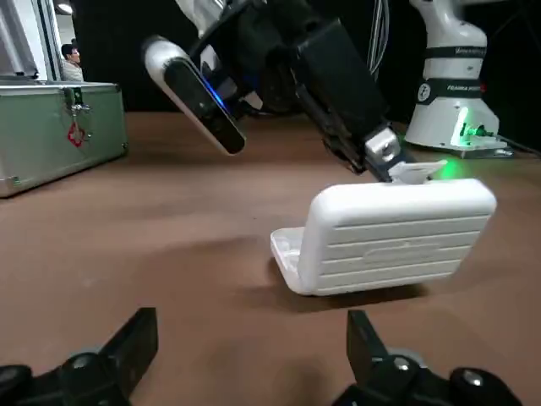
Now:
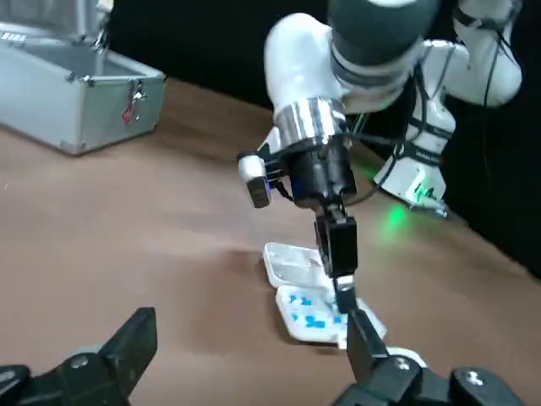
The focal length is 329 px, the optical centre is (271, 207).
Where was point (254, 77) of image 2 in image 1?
hidden
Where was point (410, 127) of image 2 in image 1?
[428, 62]
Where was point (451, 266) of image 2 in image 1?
out of view
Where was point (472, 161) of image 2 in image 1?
[524, 76]
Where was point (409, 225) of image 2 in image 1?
[469, 173]
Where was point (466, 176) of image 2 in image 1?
[520, 97]
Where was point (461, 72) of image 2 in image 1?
out of view
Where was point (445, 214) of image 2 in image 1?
[509, 153]
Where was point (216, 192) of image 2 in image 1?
[203, 194]
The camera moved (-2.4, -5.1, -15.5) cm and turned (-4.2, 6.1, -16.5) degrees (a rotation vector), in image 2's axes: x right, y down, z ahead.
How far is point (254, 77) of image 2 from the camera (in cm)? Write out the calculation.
Same point in image 1: hidden, so can't triangulate
Depth ≈ 131.2 cm
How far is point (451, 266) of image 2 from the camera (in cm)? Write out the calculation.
Same point in image 1: out of view, so can't triangulate
Depth ≈ 62.4 cm
